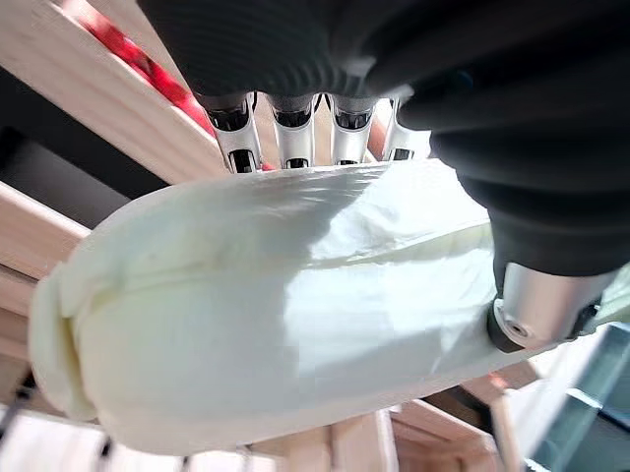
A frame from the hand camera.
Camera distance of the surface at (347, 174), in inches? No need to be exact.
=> 5 in.
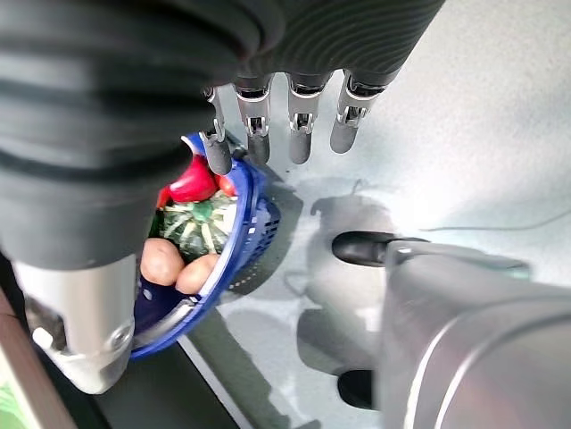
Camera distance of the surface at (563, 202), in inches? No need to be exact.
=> 20 in.
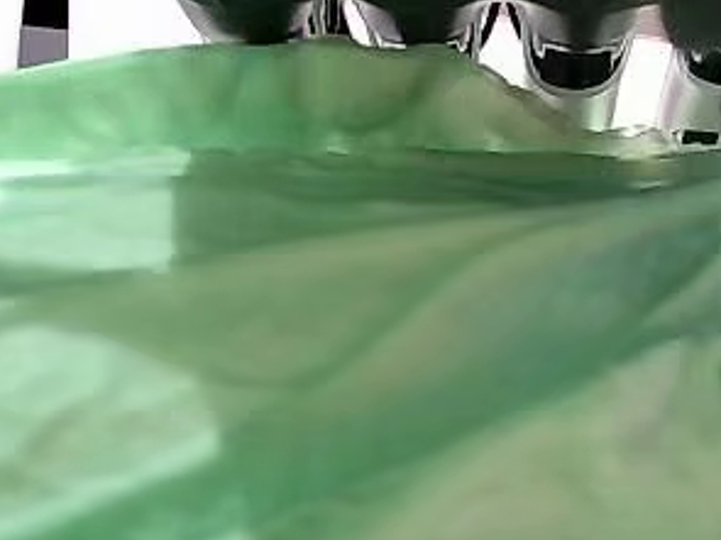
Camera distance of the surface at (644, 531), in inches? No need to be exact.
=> 3 in.
